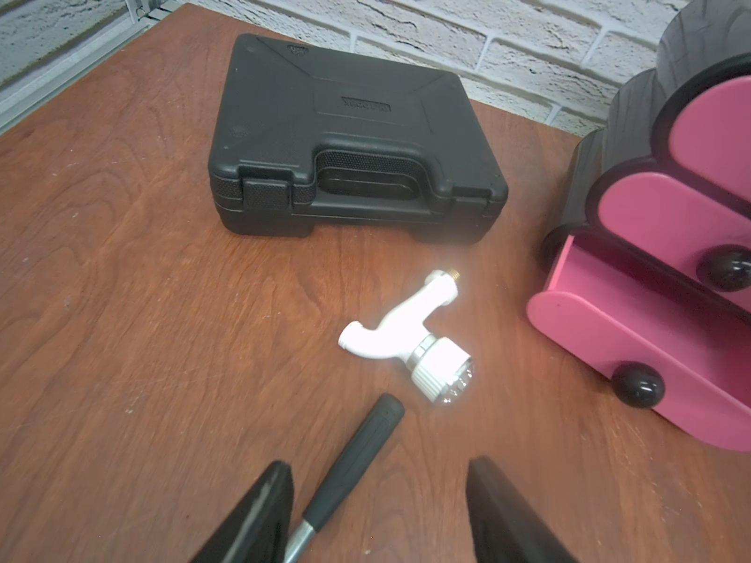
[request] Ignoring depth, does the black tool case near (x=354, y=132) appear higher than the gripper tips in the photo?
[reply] yes
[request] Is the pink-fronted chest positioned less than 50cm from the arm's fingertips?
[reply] yes
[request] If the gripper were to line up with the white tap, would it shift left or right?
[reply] right
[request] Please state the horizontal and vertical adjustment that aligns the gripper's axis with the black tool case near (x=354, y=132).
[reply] left: 2.3cm / up: 7.8cm
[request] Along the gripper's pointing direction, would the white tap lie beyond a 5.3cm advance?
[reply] yes
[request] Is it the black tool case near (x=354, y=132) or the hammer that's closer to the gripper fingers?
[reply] the hammer
